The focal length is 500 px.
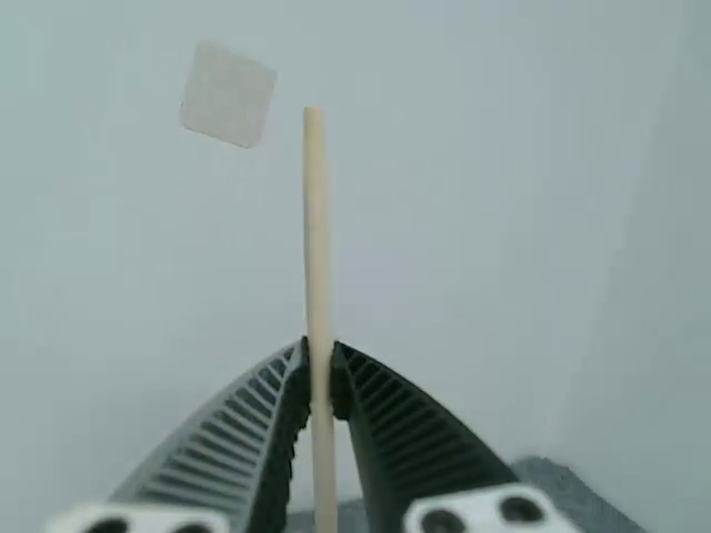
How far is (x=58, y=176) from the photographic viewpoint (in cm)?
29.3

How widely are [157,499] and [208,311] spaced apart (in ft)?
0.987

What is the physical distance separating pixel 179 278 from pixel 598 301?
1.732 feet

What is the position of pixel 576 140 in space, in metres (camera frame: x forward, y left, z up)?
(0.535, -0.236, 0.135)

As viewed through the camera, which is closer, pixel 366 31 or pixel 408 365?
pixel 366 31

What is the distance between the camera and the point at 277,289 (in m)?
0.395

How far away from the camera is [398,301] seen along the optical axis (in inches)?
18.53

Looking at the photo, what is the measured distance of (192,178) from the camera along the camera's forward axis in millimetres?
334

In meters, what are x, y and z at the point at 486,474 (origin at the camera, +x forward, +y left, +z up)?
(0.085, -0.022, -0.035)

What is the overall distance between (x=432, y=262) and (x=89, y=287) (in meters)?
0.291

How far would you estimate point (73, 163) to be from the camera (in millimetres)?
295

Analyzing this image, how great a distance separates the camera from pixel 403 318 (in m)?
0.481

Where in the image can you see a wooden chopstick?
(319, 233)

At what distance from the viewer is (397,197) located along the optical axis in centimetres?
43.1

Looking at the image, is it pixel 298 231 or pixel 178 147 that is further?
pixel 298 231

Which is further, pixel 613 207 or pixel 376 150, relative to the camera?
pixel 613 207

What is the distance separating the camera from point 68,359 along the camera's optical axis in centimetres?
32.7

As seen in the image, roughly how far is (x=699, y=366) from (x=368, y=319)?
38.0 centimetres
